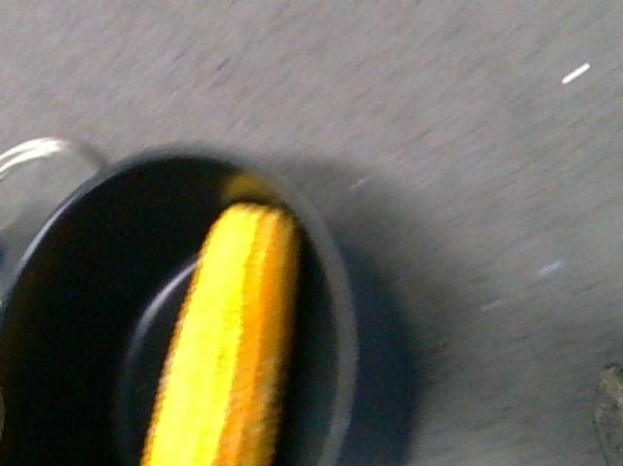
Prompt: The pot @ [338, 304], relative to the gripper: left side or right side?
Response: Right.

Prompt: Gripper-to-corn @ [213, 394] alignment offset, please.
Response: Left: 0.012 metres; down: 0.132 metres.

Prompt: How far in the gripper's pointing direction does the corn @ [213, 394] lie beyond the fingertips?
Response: 0.136 metres.

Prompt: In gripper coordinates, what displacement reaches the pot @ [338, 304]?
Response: Right: 0.028 metres; down: 0.067 metres; forward: 0.108 metres.

